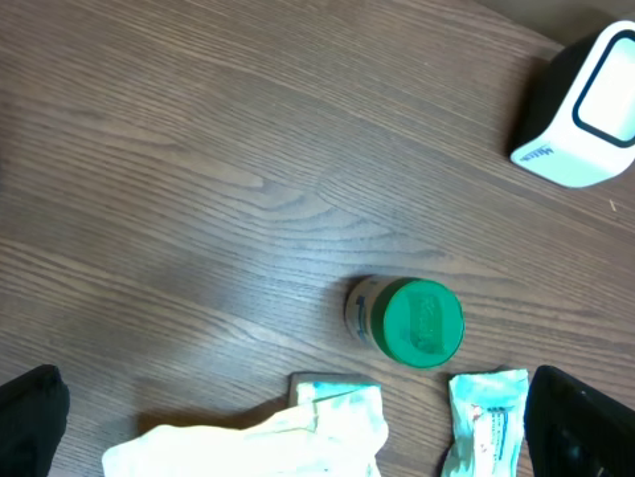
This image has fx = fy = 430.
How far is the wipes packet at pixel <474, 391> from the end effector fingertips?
14.2 in in a straight line.
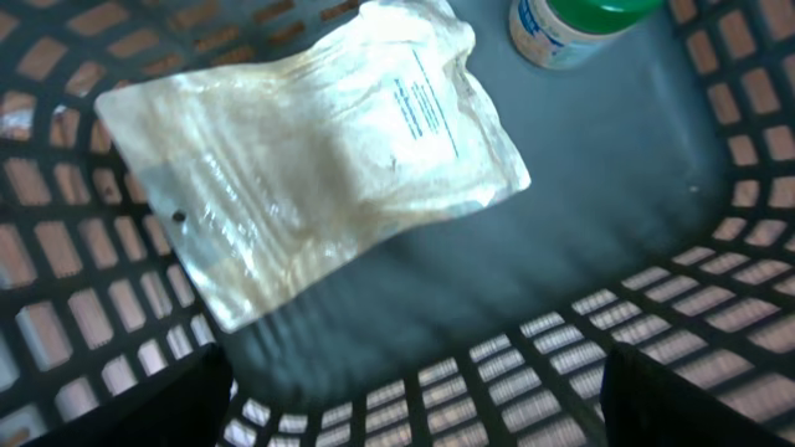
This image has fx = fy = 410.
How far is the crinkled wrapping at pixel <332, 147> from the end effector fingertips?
7.0 in in a straight line.
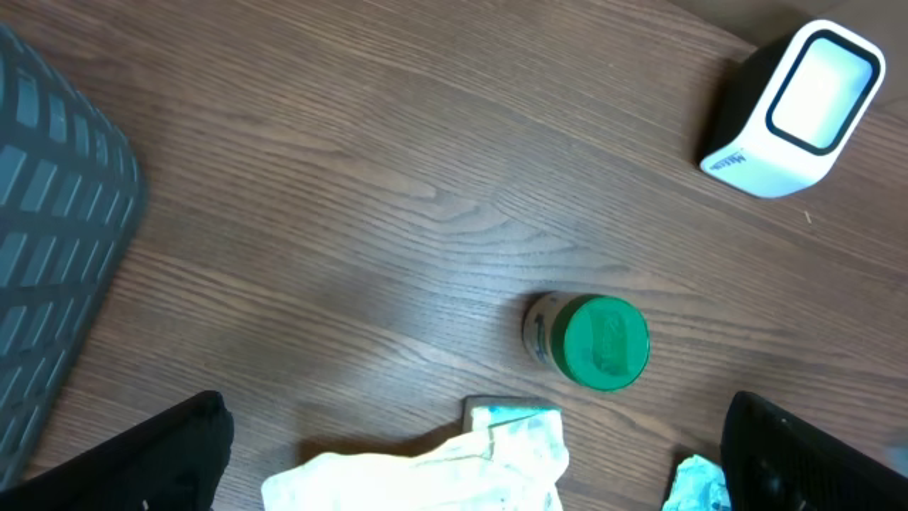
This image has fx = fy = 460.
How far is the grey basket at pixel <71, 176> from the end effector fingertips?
9.3 in in a straight line.
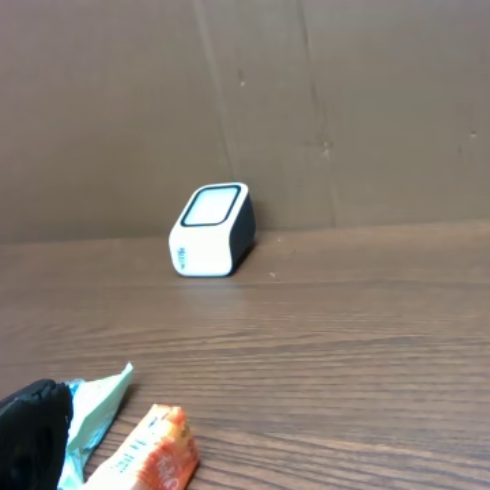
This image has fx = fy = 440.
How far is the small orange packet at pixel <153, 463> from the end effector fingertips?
8.5 in in a straight line.
